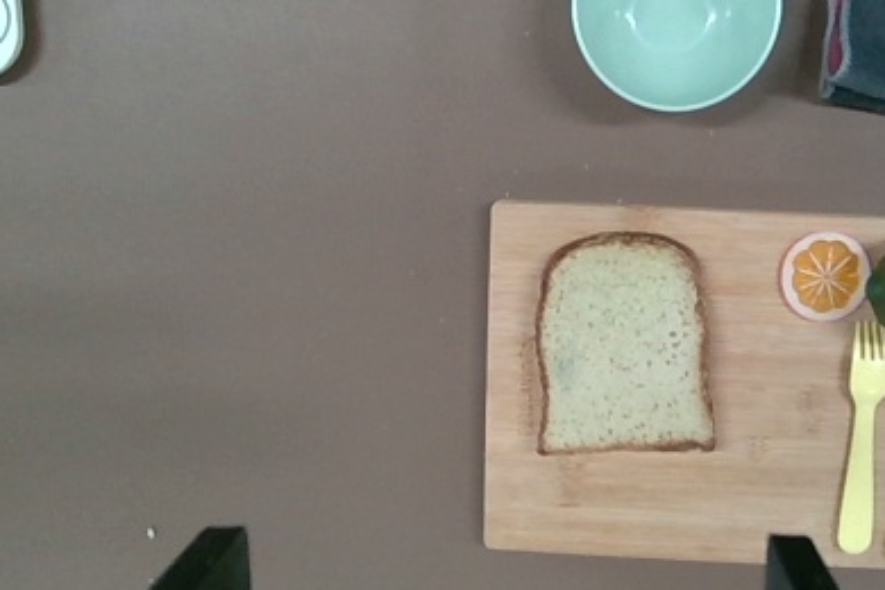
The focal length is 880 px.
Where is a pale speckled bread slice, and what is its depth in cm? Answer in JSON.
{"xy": [620, 309], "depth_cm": 57.0}
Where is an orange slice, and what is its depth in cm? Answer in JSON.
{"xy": [827, 266], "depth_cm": 55.6}
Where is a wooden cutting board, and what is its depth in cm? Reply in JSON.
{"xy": [690, 504], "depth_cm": 58.9}
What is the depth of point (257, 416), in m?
0.605
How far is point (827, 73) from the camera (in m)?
0.538
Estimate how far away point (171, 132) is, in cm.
57.9
